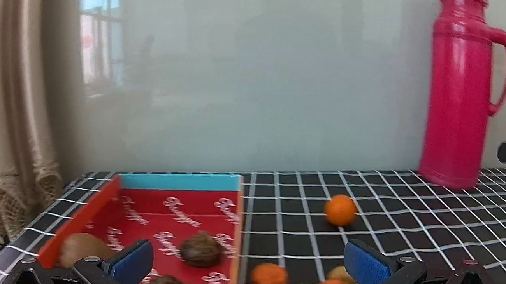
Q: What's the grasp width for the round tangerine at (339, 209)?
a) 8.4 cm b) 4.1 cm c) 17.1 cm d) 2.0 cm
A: b) 4.1 cm
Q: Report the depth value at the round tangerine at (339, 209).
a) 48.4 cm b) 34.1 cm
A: b) 34.1 cm
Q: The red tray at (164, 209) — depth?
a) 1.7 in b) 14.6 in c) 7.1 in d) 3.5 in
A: b) 14.6 in
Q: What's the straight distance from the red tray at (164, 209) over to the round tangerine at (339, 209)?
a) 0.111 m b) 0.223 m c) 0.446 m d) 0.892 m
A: b) 0.223 m
